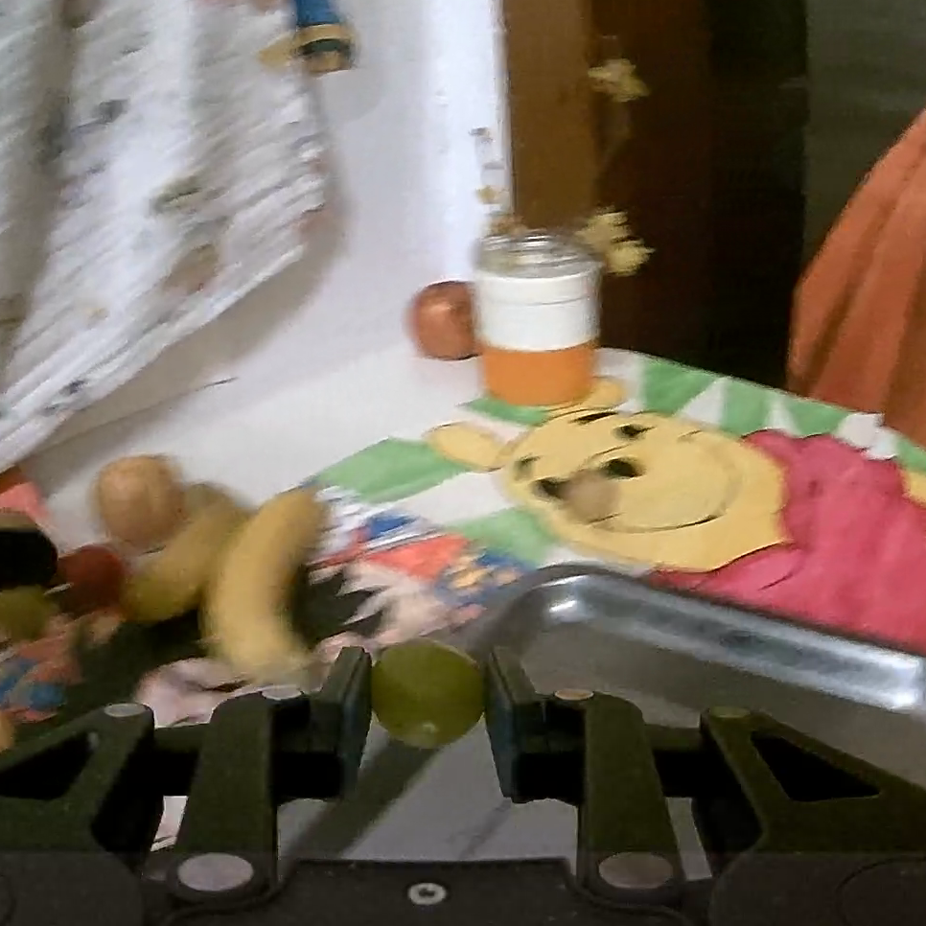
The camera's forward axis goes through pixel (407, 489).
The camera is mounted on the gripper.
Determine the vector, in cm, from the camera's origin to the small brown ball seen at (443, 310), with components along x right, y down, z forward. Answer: (1.3, -13.8, 53.2)
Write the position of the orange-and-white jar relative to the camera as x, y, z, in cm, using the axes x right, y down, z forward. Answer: (6.6, -12.8, 42.5)
